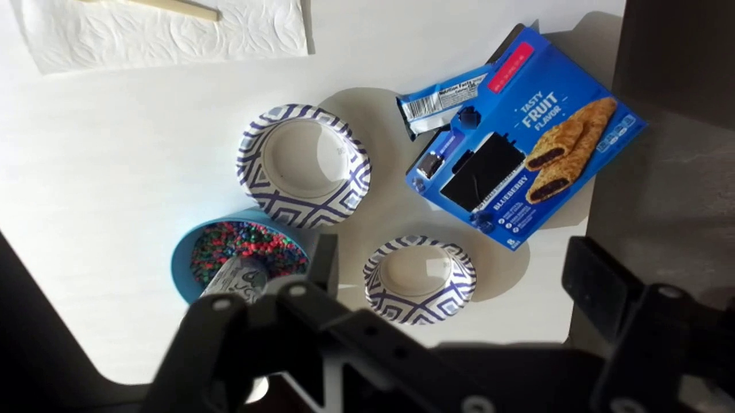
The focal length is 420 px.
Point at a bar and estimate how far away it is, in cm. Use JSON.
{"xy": [444, 100], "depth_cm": 43.3}
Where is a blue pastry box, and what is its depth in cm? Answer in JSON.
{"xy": [516, 135], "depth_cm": 43.0}
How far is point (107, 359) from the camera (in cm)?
68.0
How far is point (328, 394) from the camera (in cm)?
9.9
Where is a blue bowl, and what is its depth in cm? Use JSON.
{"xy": [185, 261], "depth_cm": 51.4}
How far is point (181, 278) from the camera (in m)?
0.515
